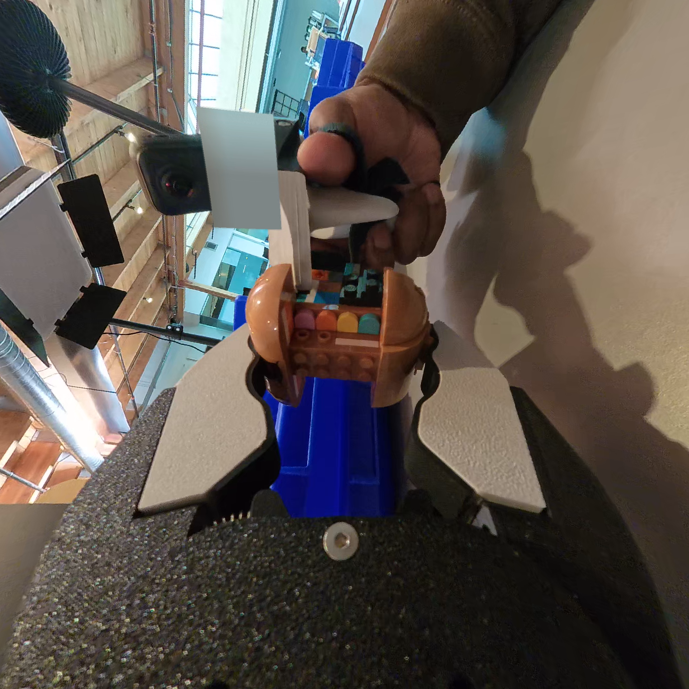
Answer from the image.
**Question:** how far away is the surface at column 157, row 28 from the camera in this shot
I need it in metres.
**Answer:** 4.340

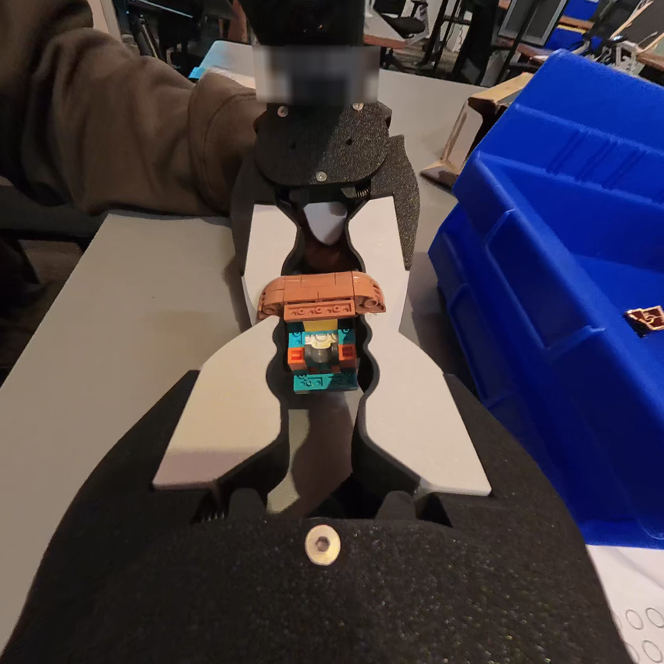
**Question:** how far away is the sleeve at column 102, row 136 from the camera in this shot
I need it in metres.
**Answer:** 0.228

